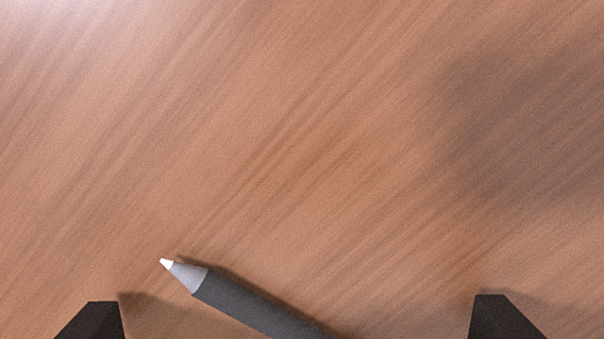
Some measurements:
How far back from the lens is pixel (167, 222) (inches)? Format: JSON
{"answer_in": 3.8}

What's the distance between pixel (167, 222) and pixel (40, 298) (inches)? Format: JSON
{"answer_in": 1.8}

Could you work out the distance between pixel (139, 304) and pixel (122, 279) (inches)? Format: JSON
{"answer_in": 0.4}

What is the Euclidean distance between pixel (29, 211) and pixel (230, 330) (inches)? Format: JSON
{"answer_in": 2.4}

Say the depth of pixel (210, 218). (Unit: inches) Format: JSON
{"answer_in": 3.8}

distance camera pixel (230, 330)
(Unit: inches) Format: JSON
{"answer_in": 4.3}

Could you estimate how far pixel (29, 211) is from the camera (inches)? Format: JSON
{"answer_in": 3.7}

